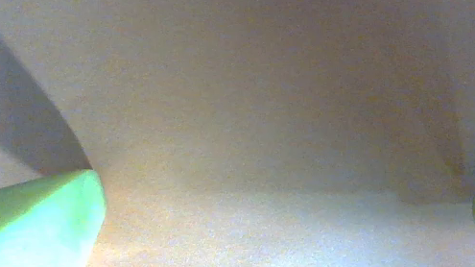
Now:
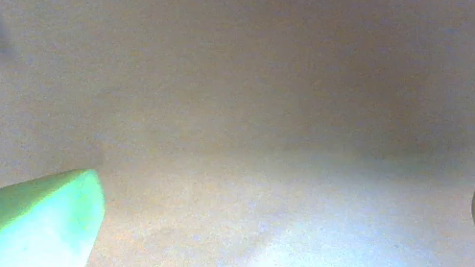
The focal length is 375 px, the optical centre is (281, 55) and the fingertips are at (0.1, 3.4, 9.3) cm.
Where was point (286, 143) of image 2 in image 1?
[281, 167]
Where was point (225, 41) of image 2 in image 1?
[217, 50]
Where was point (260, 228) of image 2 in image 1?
[248, 255]
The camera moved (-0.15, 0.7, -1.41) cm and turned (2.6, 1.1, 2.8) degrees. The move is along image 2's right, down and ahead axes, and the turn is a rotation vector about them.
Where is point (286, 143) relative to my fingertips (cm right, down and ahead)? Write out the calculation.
In image 1: (281, 167)
Lens distortion: small
With the camera's turn undone = (281, 167) rotated by (-2.6, -1.1, -2.8) degrees = (280, 186)
Shift in y = 186 - 143 = 43 px
Pixels from centre = 186 - 55 = 131 px
Depth = (focal length · move down - pixels from centre · move ahead) / shift = (375 · 0.7 - 131 · (-1.41)) / 43 = (262.5 - (-184.71)) / 43 = 447.21 / 43 = 10.4 cm
Right of the camera = (x - centre x) · depth / focal length = (286 - 281) · 10.4 / 375 = 0.1 cm
Down from the camera = (y - centre y) · depth / focal length = (143 - 55) · 10.4 / 375 = 2.4 cm
From the fingertips = (right, down, depth) - fingertips = (0.1, 2.4, 10.4) - (0.1, 3.4, 9.3) = (0.0, -1.0, 1.1) cm
Between the fingers? maybe
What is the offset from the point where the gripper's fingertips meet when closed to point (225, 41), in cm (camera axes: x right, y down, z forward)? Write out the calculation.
In image 1: (217, 50)
Lens distortion: small
With the camera's turn undone = (217, 50) rotated by (-2.6, -1.1, -2.8) degrees = (210, 70)
Shift in y = 70 - 41 = 29 px
Pixels from centre = 70 - 55 = 15 px
Depth = (focal length · move down - pixels from centre · move ahead) / shift = (375 · 0.7 - 15 · (-1.41)) / 29 = (262.5 - (-21.15)) / 29 = 283.65 / 29 = 9.8 cm
Right of the camera = (x - centre x) · depth / focal length = (225 - 281) · 9.8 / 375 = -1.5 cm
Down from the camera = (y - centre y) · depth / focal length = (41 - 55) · 9.8 / 375 = -0.4 cm
From the fingertips = (right, down, depth) - fingertips = (-1.5, -0.4, 9.8) - (0.1, 3.4, 9.3) = (-1.6, -3.8, 0.5) cm
Between the fingers? no
